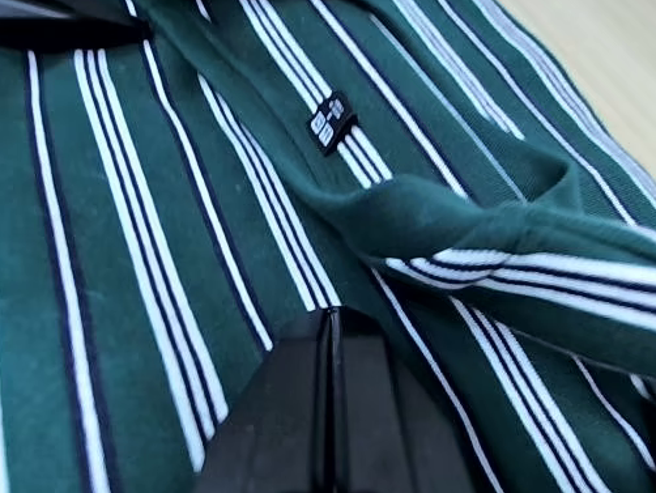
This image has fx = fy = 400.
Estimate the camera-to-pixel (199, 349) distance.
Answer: roughly 110 mm
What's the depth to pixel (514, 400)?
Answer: roughly 100 mm
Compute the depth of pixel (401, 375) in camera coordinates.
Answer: roughly 71 mm
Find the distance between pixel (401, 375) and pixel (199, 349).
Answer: roughly 63 mm
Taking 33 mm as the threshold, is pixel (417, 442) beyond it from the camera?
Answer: yes
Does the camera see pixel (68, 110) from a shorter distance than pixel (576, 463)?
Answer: no
